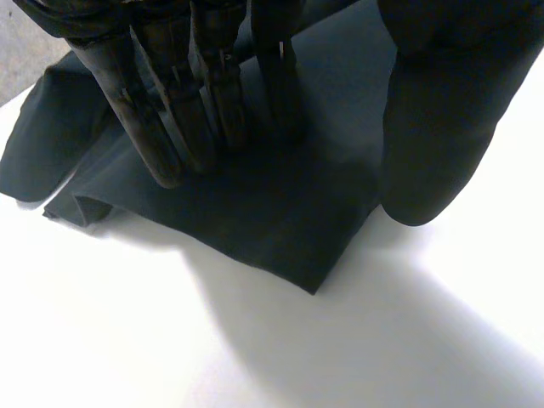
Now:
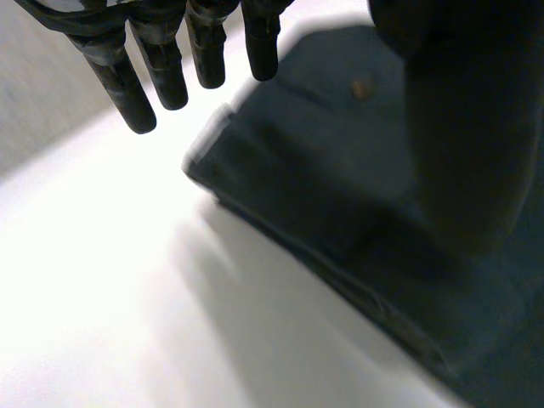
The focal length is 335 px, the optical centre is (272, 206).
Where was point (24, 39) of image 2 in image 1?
out of view
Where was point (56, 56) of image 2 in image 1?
out of view
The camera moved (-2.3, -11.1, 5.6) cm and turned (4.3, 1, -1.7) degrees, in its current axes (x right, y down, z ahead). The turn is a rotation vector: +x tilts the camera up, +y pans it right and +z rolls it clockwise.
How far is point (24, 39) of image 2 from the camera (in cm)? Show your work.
In image 1: out of view, so can't triangulate
Depth by eye ≈ 51.9 cm
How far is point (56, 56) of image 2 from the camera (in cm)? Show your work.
In image 1: out of view, so can't triangulate
Depth by eye ≈ 54.9 cm
